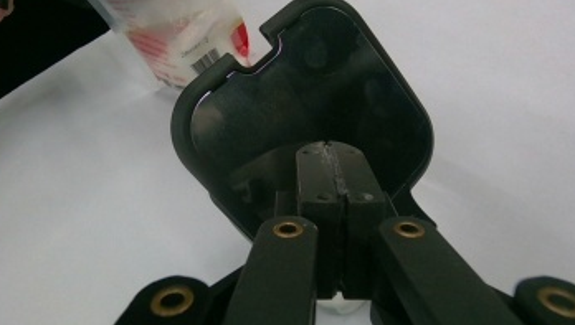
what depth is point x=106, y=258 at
~0.263 m
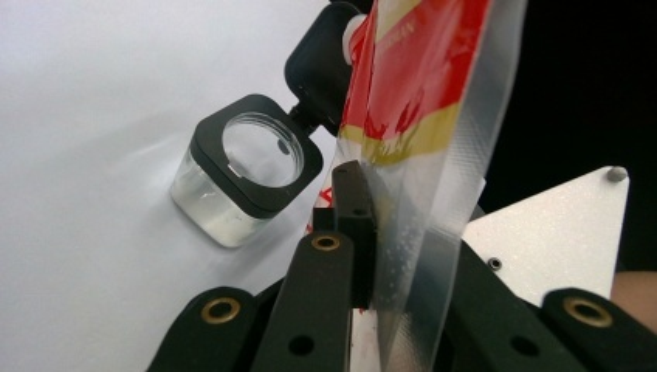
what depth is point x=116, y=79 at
~0.272 m
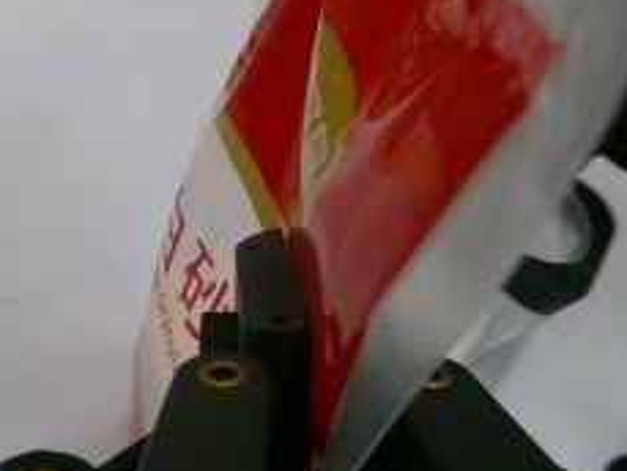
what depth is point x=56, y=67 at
~0.305 m
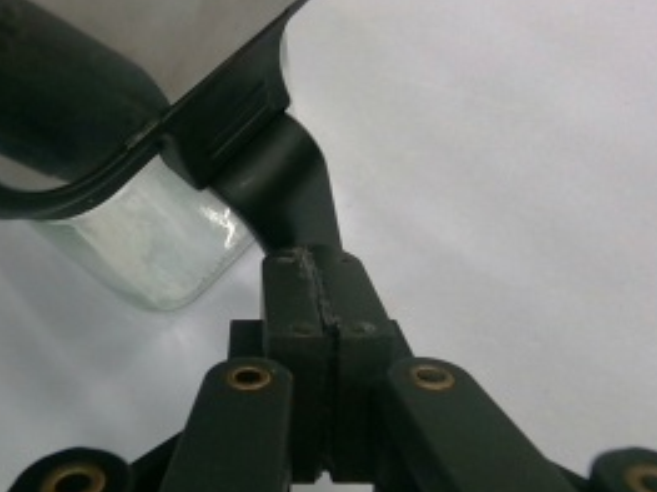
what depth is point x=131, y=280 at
~0.164 m
